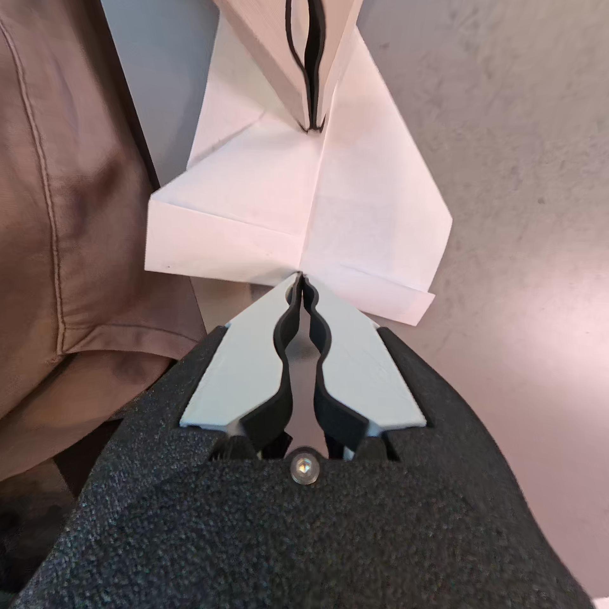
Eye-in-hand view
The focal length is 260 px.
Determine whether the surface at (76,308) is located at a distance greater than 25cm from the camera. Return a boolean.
false

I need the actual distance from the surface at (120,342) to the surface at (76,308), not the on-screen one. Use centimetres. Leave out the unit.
3.6

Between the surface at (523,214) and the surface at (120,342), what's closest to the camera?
surface at (523,214)

